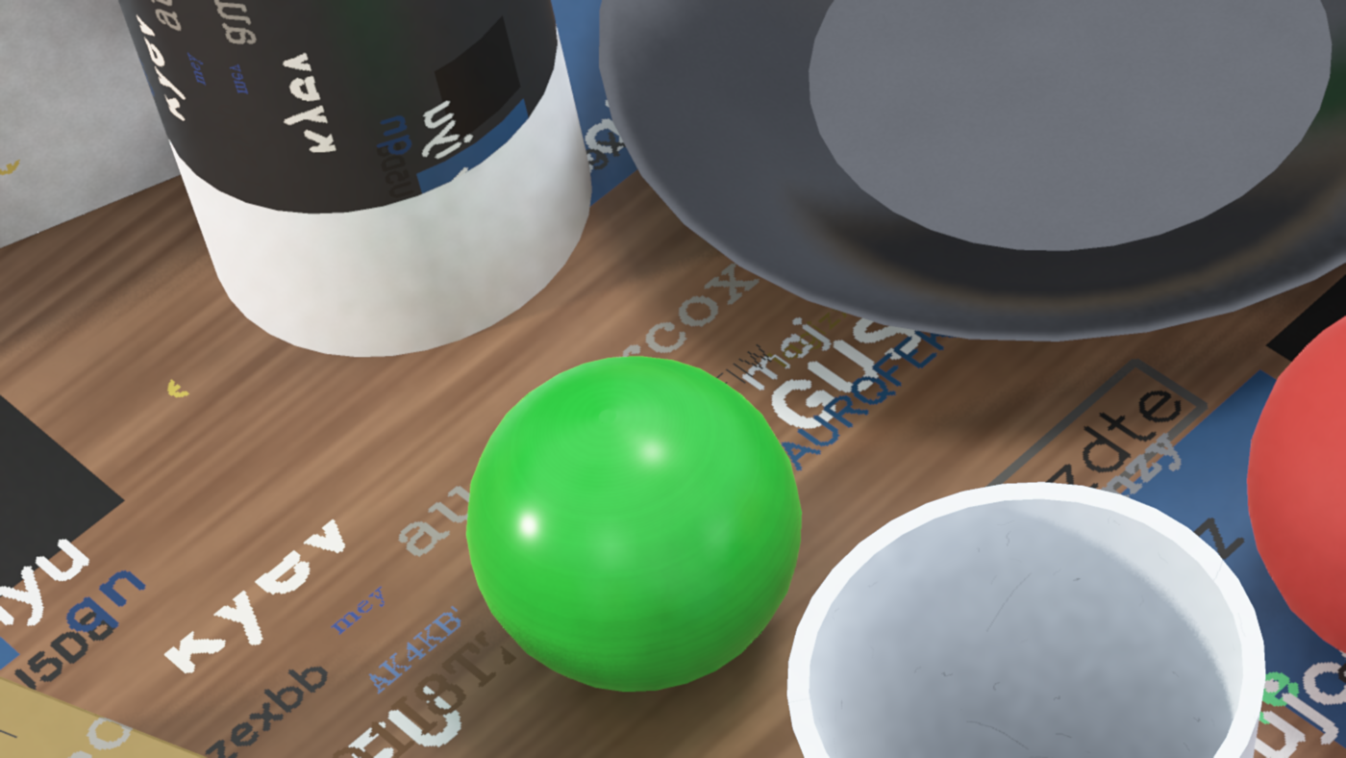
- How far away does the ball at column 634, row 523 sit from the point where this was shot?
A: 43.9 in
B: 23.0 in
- B
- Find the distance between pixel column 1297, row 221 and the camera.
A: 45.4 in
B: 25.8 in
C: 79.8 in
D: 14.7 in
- B
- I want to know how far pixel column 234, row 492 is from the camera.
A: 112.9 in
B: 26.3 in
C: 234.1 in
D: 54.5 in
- B
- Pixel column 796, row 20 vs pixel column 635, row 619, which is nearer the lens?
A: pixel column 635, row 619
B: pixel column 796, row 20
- A
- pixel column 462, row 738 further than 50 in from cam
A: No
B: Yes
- A
